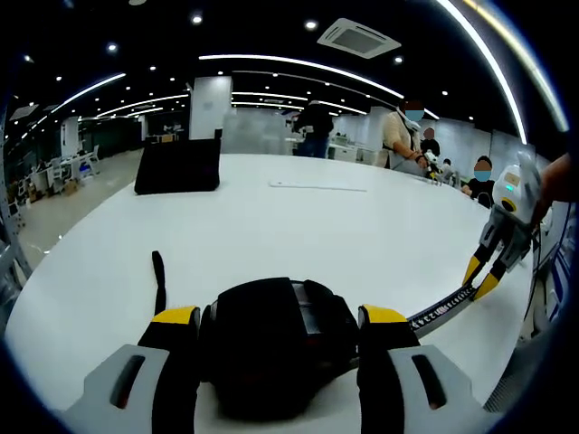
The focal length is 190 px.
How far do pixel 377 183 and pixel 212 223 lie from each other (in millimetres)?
701

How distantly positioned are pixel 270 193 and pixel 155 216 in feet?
0.900

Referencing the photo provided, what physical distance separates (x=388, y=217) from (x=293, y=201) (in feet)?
0.753

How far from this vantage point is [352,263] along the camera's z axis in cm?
24.5

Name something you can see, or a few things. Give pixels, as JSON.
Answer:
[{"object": "rounded matte-black tape measure case", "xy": [271, 357]}]

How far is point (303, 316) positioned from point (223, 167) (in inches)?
28.35

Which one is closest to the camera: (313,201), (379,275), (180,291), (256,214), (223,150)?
(180,291)

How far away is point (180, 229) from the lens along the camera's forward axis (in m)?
0.277

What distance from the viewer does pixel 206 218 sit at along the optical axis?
319 mm

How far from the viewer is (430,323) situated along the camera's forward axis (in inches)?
5.25

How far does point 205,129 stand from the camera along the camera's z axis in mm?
4209

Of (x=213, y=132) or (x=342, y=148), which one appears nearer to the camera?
(x=342, y=148)

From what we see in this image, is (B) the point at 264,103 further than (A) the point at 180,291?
Yes

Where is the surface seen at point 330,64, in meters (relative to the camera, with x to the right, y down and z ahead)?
(1.027, -3.475, 3.168)

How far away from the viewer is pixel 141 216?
0.971ft

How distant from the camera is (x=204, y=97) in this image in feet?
12.575

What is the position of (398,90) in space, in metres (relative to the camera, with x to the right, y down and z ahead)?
(2.887, -3.269, 3.404)

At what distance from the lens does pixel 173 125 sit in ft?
14.019
